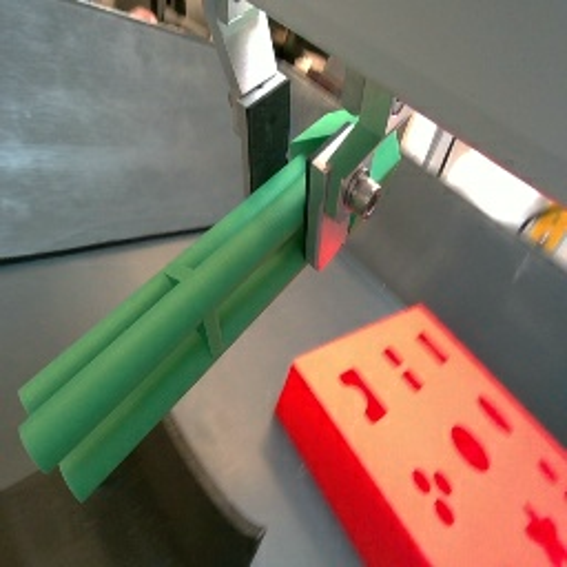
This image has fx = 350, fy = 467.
camera to point (395, 198) distance pls
A) 10.9 inches B) 21.0 inches
Answer: B) 21.0 inches
Roughly how far is point (269, 351) from point (187, 404) in the actual scene?
A) 2.2 inches B) 4.1 inches C) 7.8 inches
Answer: B) 4.1 inches
In this picture, how far from the camera is point (269, 351)?
A) 14.3 inches B) 3.0 inches C) 8.5 inches D) 5.1 inches
Answer: A) 14.3 inches
How far off is point (359, 200) from whoever took this picture?
A) 20.7 inches B) 7.4 inches C) 12.4 inches D) 4.4 inches
Answer: D) 4.4 inches
Is point (222, 246) further back in the scene than point (384, 395)?
A) Yes B) No
Answer: B) No
What's the camera's distance to point (187, 404)?
A) 16.6 inches B) 11.3 inches
Answer: B) 11.3 inches
What's the depth to point (21, 548)?
A) 3.5 inches B) 5.0 inches C) 7.2 inches D) 2.5 inches
Answer: C) 7.2 inches
